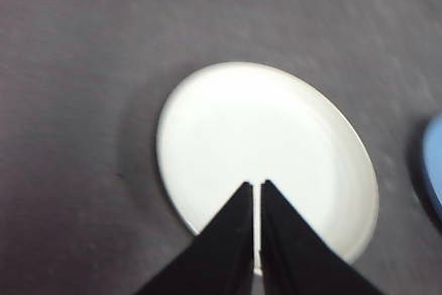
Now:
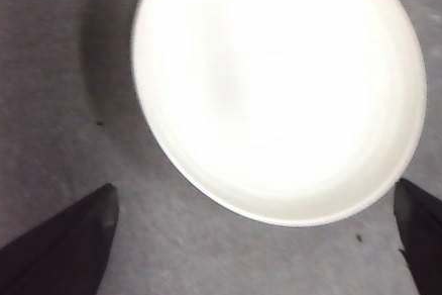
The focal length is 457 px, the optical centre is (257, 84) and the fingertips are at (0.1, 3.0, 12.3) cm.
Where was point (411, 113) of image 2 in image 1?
[366, 203]
